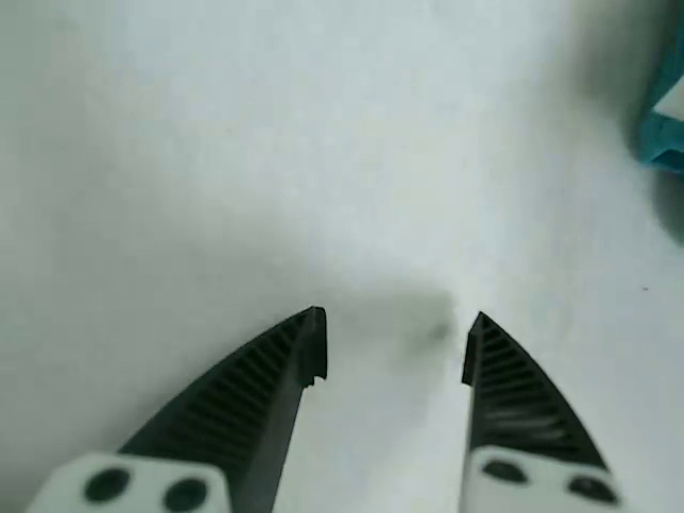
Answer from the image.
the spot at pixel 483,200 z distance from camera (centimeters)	13
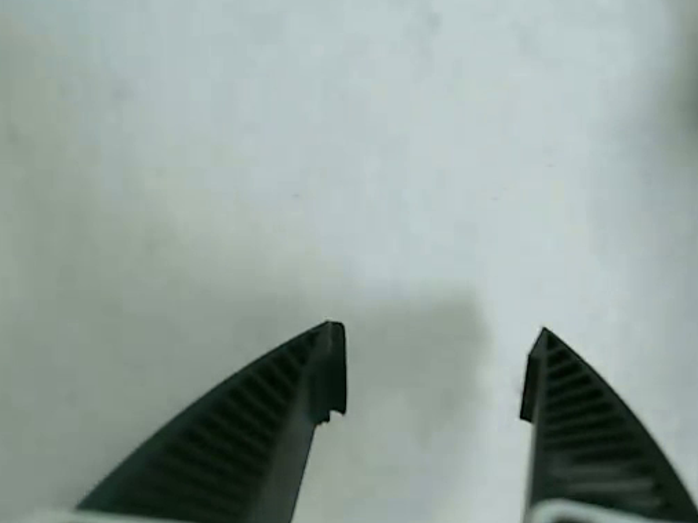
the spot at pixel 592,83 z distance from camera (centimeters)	15
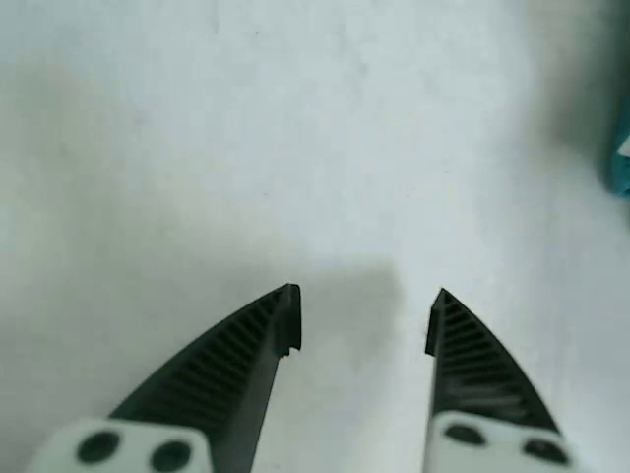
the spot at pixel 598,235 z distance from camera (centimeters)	16
